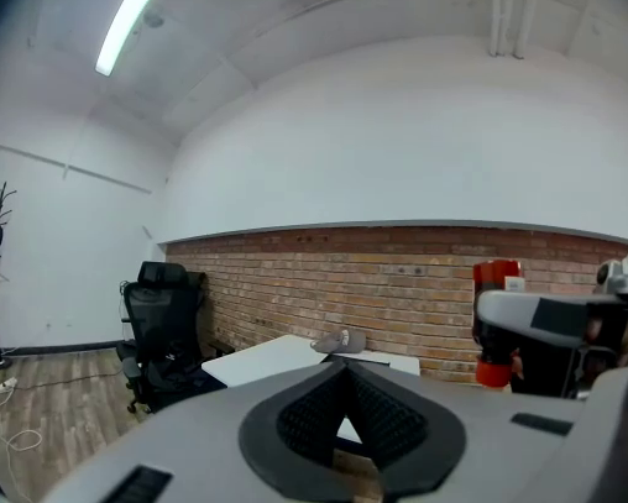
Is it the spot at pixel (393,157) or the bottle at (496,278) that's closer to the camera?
The bottle at (496,278)
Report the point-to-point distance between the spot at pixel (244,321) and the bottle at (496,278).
61.5 inches
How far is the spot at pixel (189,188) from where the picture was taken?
77.0 inches
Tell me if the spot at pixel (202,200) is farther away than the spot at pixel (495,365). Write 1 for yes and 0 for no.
1
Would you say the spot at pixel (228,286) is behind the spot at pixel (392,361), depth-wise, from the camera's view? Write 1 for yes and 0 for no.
1
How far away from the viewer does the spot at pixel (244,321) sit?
54.9 inches
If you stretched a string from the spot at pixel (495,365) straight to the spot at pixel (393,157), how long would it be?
39.7 inches
